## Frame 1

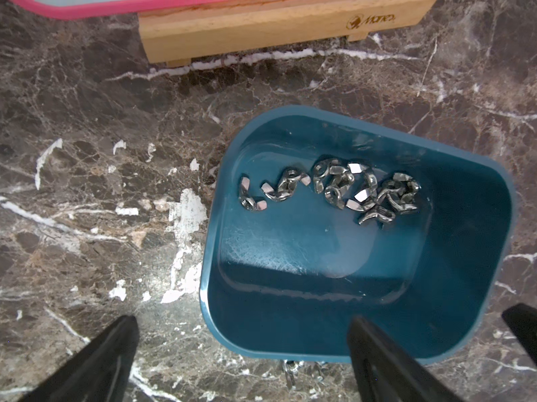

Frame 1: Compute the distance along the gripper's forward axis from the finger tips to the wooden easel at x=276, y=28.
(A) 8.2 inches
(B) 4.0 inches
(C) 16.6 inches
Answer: (B) 4.0 inches
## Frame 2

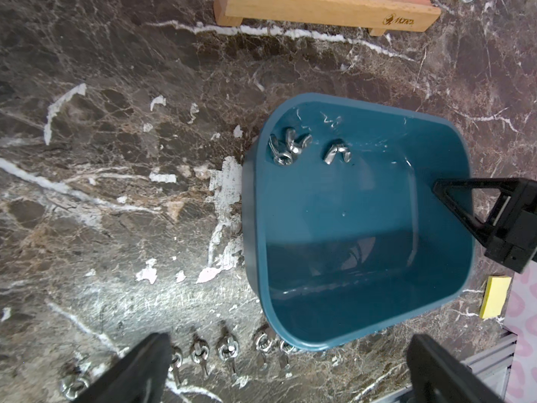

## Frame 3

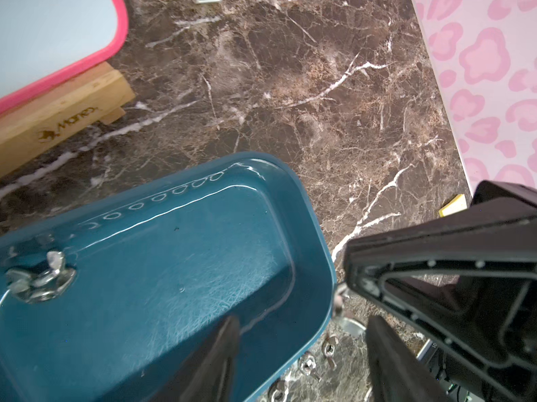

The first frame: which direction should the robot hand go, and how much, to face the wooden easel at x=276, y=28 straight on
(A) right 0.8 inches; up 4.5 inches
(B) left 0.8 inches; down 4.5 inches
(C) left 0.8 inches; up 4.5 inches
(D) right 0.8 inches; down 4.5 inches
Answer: (A) right 0.8 inches; up 4.5 inches
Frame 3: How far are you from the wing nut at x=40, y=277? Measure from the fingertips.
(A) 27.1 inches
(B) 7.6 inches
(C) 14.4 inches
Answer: (B) 7.6 inches
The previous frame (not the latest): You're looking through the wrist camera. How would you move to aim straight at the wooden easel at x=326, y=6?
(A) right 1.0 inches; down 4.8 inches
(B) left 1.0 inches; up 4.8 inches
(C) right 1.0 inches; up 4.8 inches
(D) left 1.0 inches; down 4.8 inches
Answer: (C) right 1.0 inches; up 4.8 inches
